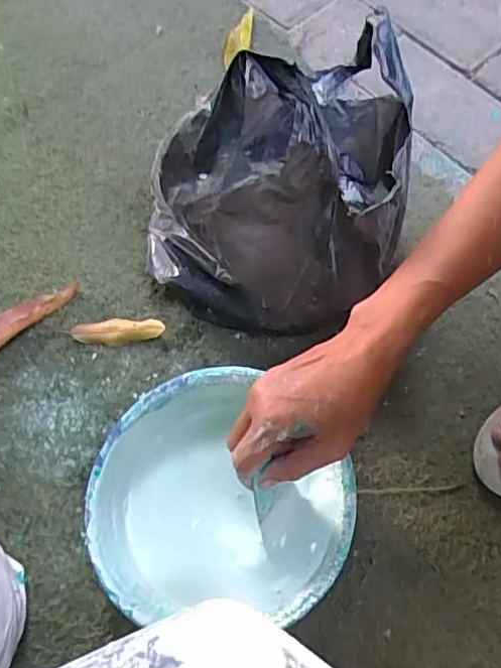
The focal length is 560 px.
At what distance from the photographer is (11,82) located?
2.315 ft

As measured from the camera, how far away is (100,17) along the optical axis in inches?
29.35

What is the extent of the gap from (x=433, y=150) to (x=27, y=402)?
0.503 meters

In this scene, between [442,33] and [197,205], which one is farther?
[442,33]

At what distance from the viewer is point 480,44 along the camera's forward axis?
2.227 ft

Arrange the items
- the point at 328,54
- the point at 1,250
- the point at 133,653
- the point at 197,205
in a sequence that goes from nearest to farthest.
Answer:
1. the point at 133,653
2. the point at 197,205
3. the point at 1,250
4. the point at 328,54

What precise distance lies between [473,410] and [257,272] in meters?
0.236

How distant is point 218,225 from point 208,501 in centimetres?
22.5

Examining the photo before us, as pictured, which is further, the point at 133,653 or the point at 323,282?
the point at 323,282

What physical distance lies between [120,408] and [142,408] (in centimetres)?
7.9

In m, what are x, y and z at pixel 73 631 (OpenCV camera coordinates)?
(-0.137, 0.234, 0.450)

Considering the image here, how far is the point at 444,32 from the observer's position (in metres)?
0.698

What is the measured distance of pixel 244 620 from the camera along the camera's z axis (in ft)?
1.102

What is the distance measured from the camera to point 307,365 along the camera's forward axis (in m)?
0.364

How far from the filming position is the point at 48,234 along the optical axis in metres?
0.611

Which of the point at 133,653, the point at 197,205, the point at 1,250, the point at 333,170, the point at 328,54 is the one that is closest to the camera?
the point at 133,653

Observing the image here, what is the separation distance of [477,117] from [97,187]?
1.438 ft

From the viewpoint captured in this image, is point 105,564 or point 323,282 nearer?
point 105,564

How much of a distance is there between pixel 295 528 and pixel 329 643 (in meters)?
0.099

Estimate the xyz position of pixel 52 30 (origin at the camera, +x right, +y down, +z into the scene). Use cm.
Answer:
(-24.6, -38.2, 74.4)

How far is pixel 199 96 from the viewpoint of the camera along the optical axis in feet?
2.179

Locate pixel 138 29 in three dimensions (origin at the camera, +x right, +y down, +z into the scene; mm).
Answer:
(-137, -380, 728)

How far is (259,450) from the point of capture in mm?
356
